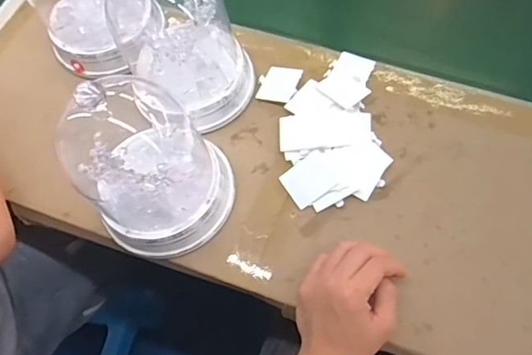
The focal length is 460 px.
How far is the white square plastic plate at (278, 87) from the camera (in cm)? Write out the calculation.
Edge pixels: (259, 77), (301, 77)
Real span ≈ 5.5 cm
Span in pixels = 301 - 259 = 42 px
Distance from the camera = focal length * real span / span in pixels = 460 * 5.5 / 42 = 60.2 cm
